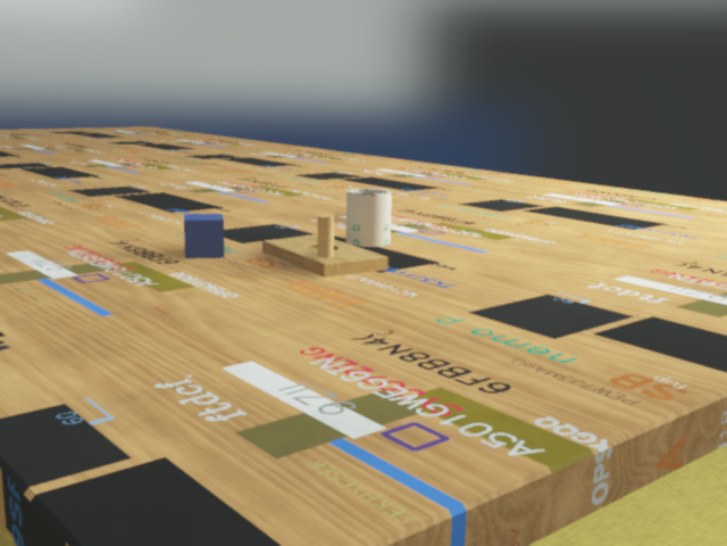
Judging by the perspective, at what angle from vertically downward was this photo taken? 77°
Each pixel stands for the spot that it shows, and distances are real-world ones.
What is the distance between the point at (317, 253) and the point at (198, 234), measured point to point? 0.100 m
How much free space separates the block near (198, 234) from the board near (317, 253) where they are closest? 0.032 m
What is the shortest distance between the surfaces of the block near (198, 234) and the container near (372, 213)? 0.110 m
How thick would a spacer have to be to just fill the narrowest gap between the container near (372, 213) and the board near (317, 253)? 0.026 m
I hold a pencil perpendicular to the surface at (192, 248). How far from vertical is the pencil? 90°
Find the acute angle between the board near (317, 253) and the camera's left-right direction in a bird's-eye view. 57°
